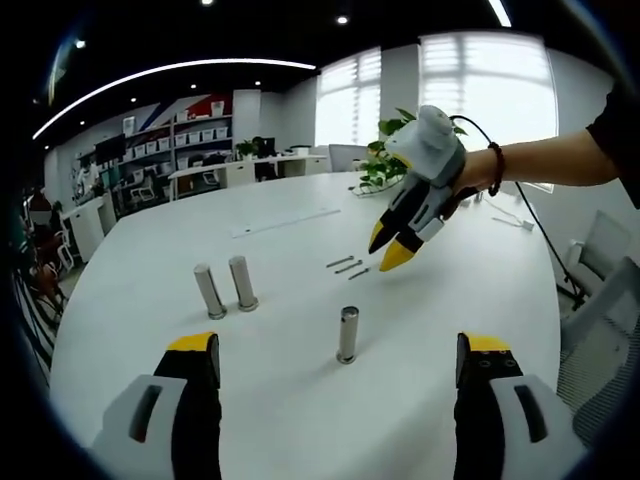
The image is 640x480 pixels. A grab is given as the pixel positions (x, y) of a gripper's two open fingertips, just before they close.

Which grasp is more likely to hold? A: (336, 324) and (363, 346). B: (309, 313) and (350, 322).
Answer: A

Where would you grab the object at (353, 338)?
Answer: [[317, 333], [378, 337]]

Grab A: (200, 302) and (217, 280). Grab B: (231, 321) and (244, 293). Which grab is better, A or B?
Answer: A

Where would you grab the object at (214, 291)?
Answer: [[195, 289], [223, 293]]

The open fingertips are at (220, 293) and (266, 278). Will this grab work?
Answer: Yes

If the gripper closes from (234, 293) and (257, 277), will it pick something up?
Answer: Yes

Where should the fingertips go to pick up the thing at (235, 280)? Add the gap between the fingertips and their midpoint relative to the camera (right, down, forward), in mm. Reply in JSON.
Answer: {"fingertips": [[224, 283], [261, 281]], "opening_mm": 45, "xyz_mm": [-102, 45, 222]}

